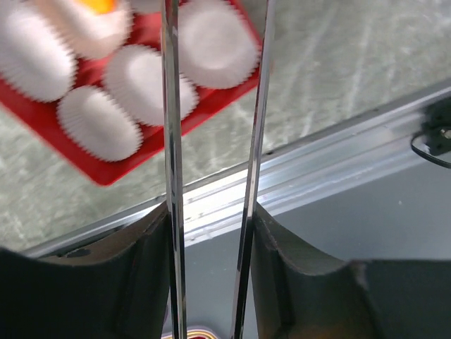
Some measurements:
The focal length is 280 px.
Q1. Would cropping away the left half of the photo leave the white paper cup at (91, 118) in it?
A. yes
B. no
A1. B. no

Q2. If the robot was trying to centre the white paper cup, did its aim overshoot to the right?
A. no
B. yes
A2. B. yes

